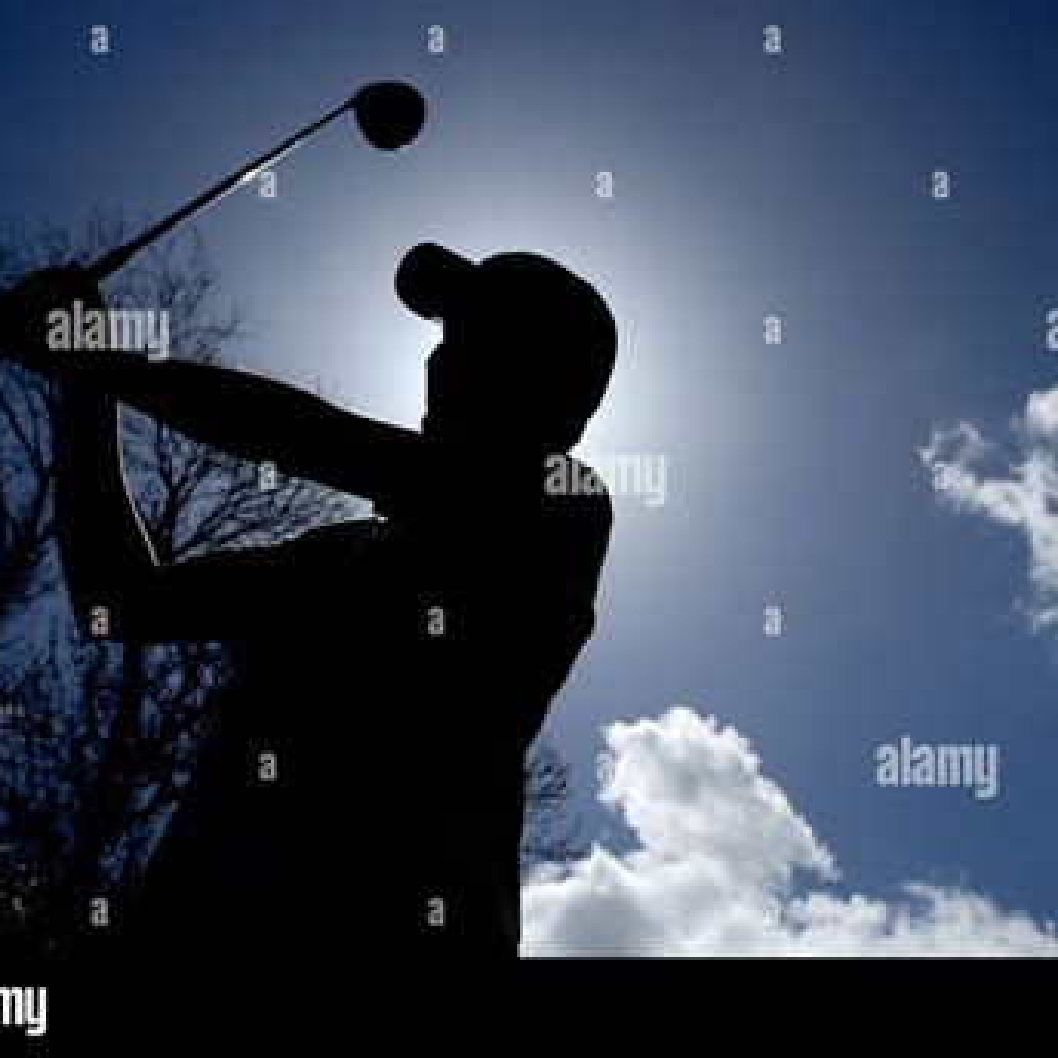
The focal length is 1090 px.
<question>Compute the depth of the silhouette of golfer at (352, 613) in camera coordinates. Use m.</question>
<answer>The camera sees the silhouette of golfer at (352, 613) at a depth of 1.32 m.</answer>
<question>depth from camera for the point at (219, 865)
Use m.</question>
<answer>The picture puts the point at (219, 865) at a depth of 1.18 m.</answer>
<question>Could you check which is nearer to the camera, the point at (318, 908) or the point at (143, 601)?</question>
<answer>For the point at (318, 908) versus the point at (143, 601), closer to the camera is the point at (318, 908).</answer>
<question>Determine the distance from the silhouette of golfer at (352, 613) to the point at (219, 865). Use m.</question>
<answer>Between the silhouette of golfer at (352, 613) and the point at (219, 865), the distance is 0.32 m.</answer>
<question>Depth estimate for the point at (266, 413), please. Use m.</question>
<answer>The camera is separated from the point at (266, 413) by 1.22 m.</answer>
<question>Say how far the point at (266, 413) is from the point at (143, 601). Use m.</question>
<answer>The Euclidean distance from the point at (266, 413) to the point at (143, 601) measures 0.37 m.</answer>
